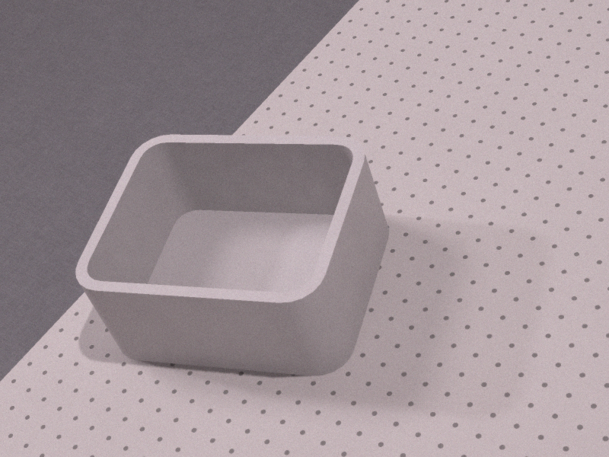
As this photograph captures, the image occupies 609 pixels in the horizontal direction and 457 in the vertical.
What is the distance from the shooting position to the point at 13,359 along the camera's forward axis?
150.3 cm

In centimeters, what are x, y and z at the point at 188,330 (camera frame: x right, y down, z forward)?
(-4.2, 3.7, 43.9)

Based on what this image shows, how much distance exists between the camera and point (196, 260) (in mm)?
491

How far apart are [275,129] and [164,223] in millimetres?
71

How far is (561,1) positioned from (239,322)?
22.7 centimetres

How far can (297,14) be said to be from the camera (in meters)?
1.829

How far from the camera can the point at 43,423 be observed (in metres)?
0.458

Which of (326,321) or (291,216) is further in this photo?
(291,216)

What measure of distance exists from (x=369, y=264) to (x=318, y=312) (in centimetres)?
4.6

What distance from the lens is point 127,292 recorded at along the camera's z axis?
17.00 inches

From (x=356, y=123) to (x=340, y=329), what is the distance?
0.126 metres

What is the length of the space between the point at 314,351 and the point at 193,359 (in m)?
0.052

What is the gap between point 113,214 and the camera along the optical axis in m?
0.463

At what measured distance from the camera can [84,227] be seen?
1633 mm

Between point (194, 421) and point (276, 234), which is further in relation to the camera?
point (276, 234)

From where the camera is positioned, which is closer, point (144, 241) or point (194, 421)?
point (194, 421)

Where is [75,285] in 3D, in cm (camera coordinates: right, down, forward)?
(-29.5, 7.3, 156.3)

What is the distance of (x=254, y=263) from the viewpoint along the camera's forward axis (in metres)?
0.481

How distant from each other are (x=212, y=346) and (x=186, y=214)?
85 millimetres

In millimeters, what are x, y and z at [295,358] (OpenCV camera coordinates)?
(-3, 46, 434)

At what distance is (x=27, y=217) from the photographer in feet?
5.505
